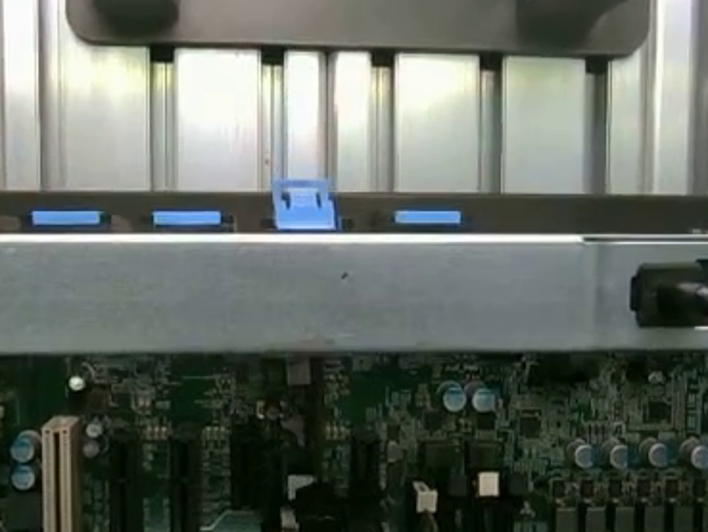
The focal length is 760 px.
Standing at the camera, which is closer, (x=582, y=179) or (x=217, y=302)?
(x=217, y=302)

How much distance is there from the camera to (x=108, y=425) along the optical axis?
9.81 inches

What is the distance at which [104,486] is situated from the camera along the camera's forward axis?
0.821 feet

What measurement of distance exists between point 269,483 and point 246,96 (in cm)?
13.7

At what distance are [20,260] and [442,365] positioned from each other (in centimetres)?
18.2

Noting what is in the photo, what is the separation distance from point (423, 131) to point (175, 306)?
7.51 inches

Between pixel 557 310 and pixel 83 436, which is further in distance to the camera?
pixel 83 436

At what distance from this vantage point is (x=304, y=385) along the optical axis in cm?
25.8

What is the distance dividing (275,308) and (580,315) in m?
0.044

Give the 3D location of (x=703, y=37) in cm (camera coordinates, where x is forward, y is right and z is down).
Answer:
(29.2, 12.9, -8.5)

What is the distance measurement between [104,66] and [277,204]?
0.158 m

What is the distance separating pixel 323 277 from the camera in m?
0.107

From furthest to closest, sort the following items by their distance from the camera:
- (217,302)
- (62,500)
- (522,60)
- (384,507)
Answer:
(522,60) > (384,507) > (62,500) > (217,302)

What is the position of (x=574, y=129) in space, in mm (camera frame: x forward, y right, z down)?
(287, 81, -50)

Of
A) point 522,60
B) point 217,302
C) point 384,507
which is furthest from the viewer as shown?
point 522,60

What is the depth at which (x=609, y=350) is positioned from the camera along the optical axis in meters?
0.115

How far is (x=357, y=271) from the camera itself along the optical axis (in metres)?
0.107

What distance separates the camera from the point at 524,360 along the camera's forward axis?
266 millimetres

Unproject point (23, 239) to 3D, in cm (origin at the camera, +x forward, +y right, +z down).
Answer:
(10.2, -4.6, -0.4)

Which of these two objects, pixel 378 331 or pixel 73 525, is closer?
pixel 378 331

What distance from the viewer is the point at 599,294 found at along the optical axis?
11.2 cm

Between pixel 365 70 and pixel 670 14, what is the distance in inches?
4.57

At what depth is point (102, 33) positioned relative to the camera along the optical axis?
262mm
